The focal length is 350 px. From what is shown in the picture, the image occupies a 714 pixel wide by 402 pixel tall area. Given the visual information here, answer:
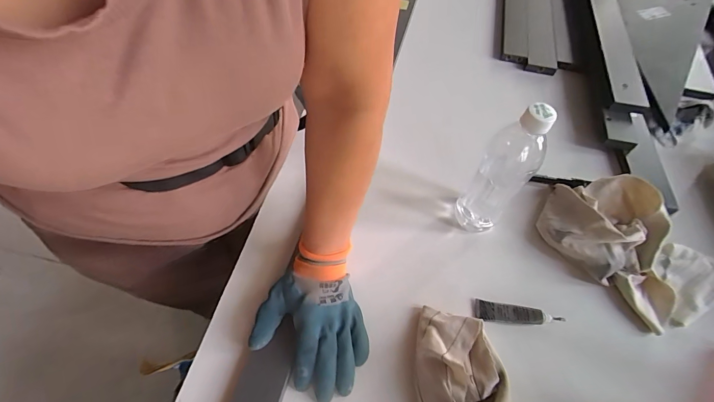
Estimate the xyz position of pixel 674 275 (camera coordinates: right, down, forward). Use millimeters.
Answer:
(470, 110, 522)

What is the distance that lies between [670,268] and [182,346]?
1.38m

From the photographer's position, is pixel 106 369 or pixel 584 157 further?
pixel 106 369

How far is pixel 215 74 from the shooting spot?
210mm

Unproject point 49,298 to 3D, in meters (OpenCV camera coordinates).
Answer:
(-1.093, 0.345, 1.255)

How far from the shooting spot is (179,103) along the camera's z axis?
213mm

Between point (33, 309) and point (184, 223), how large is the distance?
4.363 ft

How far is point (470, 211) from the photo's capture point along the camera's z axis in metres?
0.52

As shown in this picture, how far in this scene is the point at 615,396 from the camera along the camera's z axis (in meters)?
0.42

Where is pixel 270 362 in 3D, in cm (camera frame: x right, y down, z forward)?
(-10.4, 19.4, 42.4)

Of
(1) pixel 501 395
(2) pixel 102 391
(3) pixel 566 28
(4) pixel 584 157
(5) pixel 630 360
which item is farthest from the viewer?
(2) pixel 102 391

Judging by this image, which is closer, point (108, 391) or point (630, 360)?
point (630, 360)

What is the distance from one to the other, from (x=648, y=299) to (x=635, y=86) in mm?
426

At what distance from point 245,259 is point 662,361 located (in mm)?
554

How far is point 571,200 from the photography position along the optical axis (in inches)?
21.27

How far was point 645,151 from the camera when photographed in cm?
65.4

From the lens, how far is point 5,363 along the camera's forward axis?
118.5 cm

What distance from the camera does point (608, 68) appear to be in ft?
2.29

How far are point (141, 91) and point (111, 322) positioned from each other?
4.556 feet

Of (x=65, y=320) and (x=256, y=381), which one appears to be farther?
(x=65, y=320)

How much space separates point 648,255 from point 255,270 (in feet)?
1.87

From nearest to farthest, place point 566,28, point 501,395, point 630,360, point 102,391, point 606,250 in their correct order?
point 501,395 → point 630,360 → point 606,250 → point 566,28 → point 102,391

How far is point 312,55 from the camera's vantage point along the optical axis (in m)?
0.26
